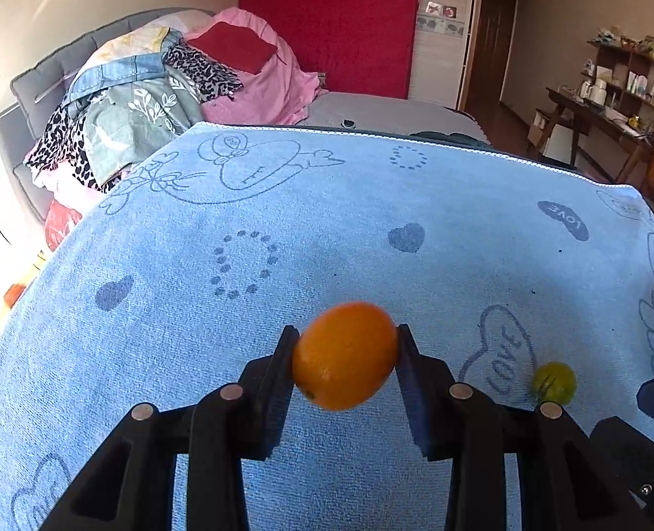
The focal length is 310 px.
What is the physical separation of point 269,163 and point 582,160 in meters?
2.83

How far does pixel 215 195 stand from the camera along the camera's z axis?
27.8 cm

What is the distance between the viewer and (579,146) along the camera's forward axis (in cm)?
189.9

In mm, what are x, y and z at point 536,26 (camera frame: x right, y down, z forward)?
(2789, -3244, 2450)

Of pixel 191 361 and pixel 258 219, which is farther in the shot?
pixel 258 219

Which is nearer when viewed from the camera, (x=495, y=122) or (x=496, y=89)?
(x=495, y=122)

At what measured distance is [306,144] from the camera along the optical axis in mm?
372

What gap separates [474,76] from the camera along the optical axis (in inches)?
156.80

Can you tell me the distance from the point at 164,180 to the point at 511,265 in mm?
360

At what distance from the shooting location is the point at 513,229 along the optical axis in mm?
261

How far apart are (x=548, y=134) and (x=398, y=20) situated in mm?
1682

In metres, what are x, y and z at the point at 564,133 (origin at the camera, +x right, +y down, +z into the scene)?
(2.050, -1.142, 1.892)

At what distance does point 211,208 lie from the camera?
0.867ft

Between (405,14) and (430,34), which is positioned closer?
(405,14)

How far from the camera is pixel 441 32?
2.28 meters

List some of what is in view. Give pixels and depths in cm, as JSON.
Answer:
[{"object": "orange fruit", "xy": [344, 356], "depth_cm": 9.8}]

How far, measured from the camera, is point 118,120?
2.105 feet

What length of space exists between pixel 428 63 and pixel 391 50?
0.50 metres
